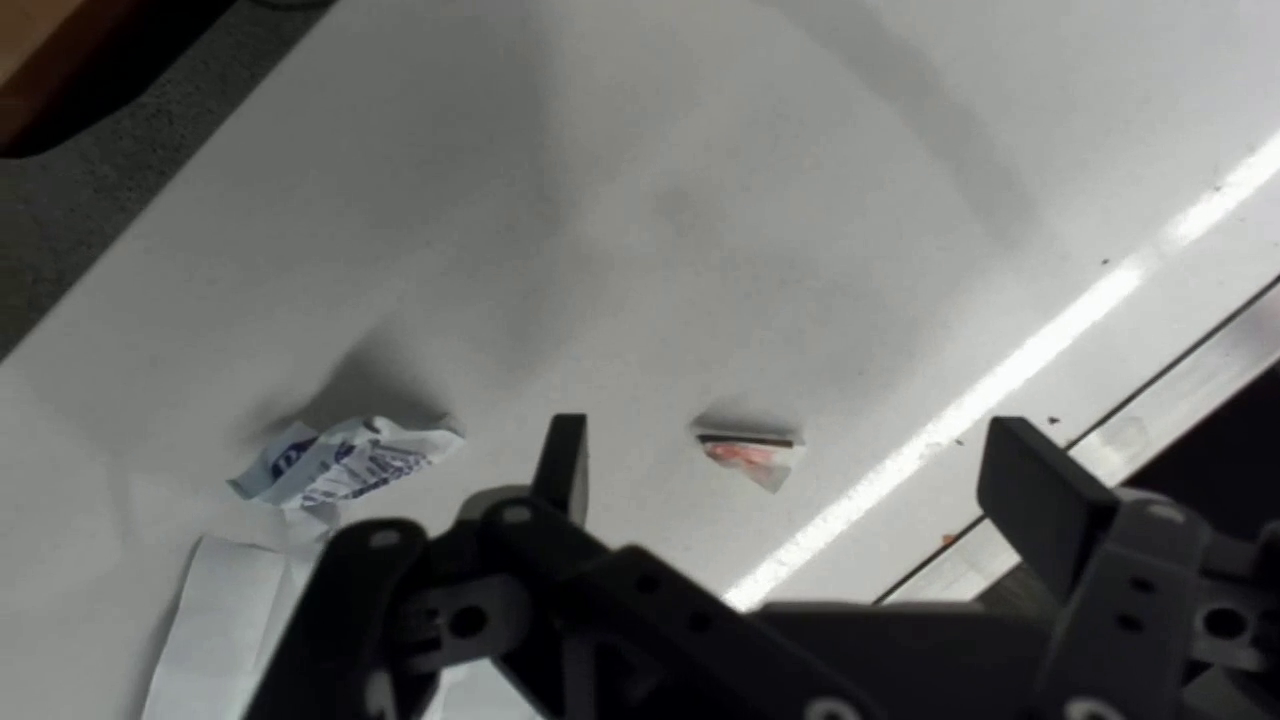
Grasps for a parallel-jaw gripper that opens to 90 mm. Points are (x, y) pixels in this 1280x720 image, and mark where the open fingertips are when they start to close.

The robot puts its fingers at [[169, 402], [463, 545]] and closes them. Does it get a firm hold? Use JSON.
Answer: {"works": true}

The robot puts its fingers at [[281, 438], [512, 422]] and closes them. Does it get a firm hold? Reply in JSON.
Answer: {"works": false, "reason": "finger_hits_object"}

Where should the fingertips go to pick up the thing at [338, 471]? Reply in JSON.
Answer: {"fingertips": [[256, 548], [429, 376]]}

